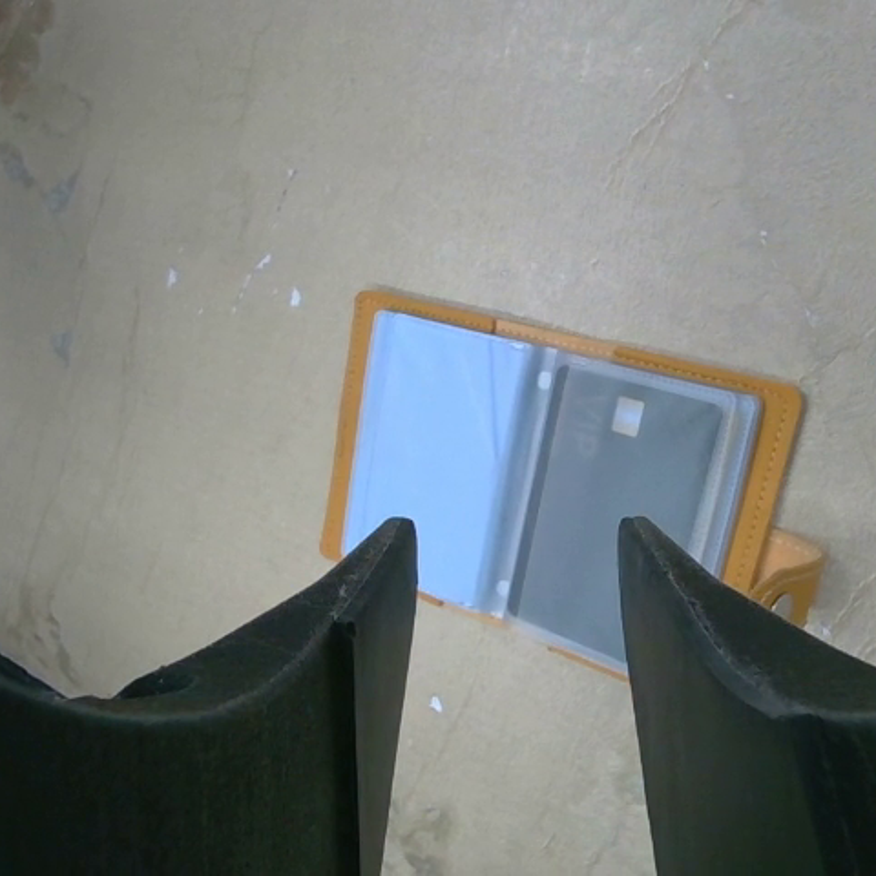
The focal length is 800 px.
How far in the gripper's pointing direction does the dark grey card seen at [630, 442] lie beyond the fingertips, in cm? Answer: 7.0
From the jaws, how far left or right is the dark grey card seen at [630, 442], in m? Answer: 0.034 to the right
